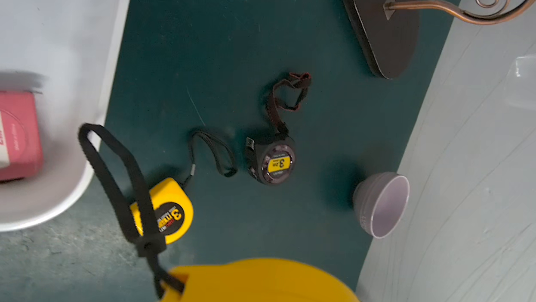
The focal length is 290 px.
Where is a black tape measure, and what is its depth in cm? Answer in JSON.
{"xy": [270, 150], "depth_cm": 34.1}
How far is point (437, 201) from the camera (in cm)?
59.8
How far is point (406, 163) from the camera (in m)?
0.64
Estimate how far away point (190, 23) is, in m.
0.27
